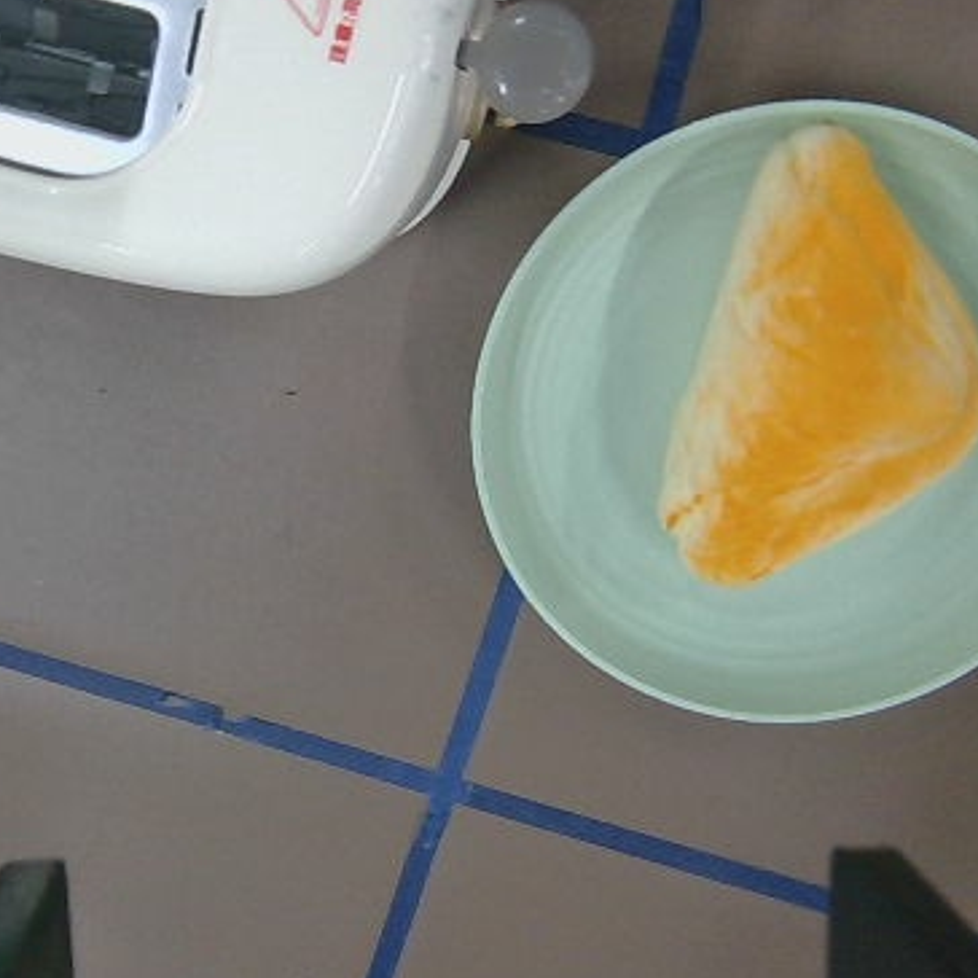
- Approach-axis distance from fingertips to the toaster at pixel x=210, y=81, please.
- approximately 10.4 cm
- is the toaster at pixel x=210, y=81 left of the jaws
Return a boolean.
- true
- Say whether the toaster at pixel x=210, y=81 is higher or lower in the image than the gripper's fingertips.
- higher
